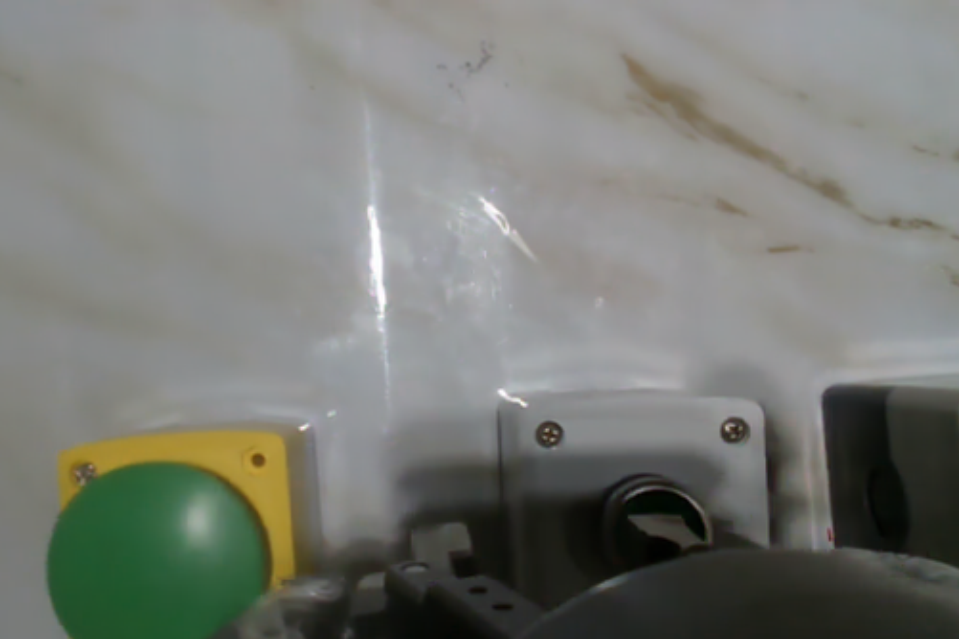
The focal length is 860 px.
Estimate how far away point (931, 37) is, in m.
0.319
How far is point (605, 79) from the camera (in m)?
0.323
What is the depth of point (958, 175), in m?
0.318
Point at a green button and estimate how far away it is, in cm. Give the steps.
Position in the image: (159, 550)
Endpoints: (62, 623), (237, 496)
Size in pixels = √((237 - 62)² + (623 - 496)²) = 216 px
Actual size ≈ 5.9 cm
Depth = focal length × actual size / size in pixels = 860 × 5.9 / 216 = 23.5 cm
